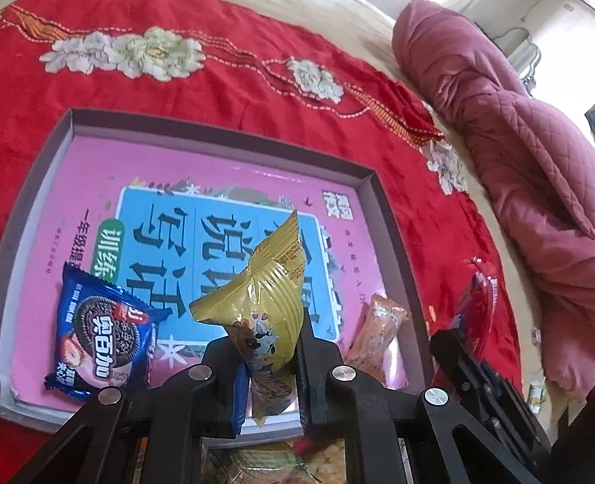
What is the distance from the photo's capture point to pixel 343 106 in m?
0.395

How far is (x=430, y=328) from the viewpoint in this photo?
27.3cm

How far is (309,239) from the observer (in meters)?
0.254

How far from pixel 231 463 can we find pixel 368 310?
0.538 feet

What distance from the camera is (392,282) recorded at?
26.1cm

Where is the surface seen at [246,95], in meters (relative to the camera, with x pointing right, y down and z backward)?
(-0.054, -0.162, -0.300)

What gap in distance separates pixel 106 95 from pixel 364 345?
1.059 feet

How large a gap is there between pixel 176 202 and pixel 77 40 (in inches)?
11.03

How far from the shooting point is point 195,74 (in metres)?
0.280

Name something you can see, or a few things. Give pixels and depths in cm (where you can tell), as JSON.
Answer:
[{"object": "cookie packet", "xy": [103, 337], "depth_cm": 12.5}, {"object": "bundled quilt", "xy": [539, 178]}, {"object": "wrapped bar", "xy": [374, 337], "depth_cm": 21.3}, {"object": "shallow tray", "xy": [40, 216], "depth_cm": 14.9}, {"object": "yellow packet", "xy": [267, 289], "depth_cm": 8.1}]

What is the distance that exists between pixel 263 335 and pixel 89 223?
16.4 centimetres

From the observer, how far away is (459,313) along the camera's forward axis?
15.2 cm

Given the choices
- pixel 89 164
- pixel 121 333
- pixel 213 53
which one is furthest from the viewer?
pixel 213 53

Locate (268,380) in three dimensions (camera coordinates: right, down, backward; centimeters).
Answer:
(-1.0, 4.9, -9.8)

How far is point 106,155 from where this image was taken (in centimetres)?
19.7

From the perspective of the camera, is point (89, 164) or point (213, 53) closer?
point (89, 164)

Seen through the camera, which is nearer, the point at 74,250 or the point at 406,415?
the point at 406,415

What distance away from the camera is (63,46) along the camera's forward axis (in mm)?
215
